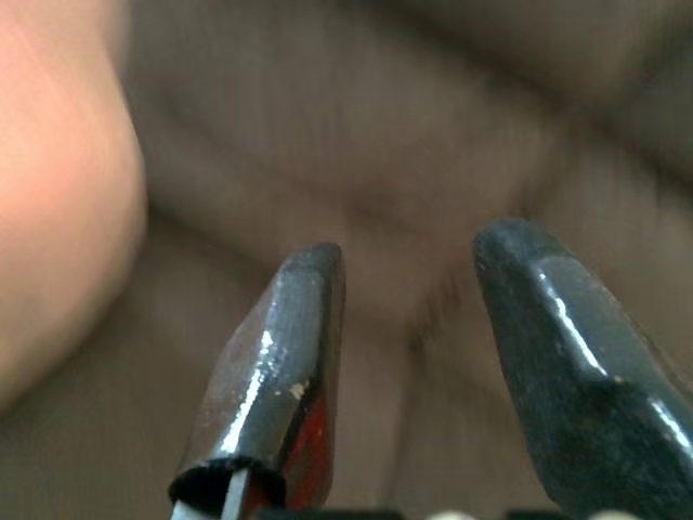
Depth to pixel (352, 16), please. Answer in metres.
0.381 metres.

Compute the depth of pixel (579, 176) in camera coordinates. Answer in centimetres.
43.2 centimetres.

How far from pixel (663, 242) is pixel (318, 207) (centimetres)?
35.4 centimetres.

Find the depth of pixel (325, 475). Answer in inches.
2.5 inches.

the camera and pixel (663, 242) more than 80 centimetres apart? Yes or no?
No.

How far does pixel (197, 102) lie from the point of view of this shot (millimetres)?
411 millimetres.

